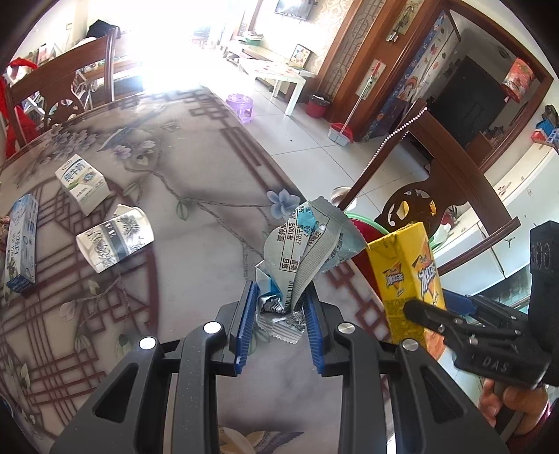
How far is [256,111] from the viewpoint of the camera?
1850 millimetres

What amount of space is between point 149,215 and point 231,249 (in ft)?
0.396

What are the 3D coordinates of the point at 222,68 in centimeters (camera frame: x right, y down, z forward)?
(-84.1, -243.8, 236.6)

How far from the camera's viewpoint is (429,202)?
0.464 meters

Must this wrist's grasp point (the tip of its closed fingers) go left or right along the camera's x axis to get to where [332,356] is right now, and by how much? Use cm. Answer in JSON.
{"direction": "right", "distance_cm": 1.9}

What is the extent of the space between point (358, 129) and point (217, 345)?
93.51 inches

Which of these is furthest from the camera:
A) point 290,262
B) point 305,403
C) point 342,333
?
point 305,403

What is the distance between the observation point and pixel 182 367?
5.4 cm

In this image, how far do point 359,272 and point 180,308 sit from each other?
0.242 metres

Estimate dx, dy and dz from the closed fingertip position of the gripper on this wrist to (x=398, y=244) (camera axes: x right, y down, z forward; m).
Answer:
(0.088, -0.028, 0.011)

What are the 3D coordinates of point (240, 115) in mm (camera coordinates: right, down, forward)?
(-327, -988, 1558)

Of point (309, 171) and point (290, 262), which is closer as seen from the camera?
point (290, 262)

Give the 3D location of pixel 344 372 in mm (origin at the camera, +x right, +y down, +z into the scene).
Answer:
(24, 50, 64)

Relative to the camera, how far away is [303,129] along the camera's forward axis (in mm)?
1900

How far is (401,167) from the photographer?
2.215m

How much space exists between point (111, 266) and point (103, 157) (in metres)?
0.215

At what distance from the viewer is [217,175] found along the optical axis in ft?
1.016

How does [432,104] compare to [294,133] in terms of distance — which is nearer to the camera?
[294,133]

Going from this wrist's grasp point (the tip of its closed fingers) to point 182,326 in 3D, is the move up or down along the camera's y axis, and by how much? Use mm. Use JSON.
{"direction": "down", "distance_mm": 61}

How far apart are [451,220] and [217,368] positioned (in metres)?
1.930

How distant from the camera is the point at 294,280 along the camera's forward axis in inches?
4.02

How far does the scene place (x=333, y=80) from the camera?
1890mm

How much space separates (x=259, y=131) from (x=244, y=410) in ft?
6.077

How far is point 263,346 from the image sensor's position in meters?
0.210

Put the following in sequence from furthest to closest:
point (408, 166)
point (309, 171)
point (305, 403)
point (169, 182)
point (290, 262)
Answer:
point (408, 166)
point (309, 171)
point (169, 182)
point (305, 403)
point (290, 262)

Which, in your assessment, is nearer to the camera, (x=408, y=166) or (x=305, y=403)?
(x=305, y=403)

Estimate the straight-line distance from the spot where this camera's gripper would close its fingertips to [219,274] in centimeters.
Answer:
12.8
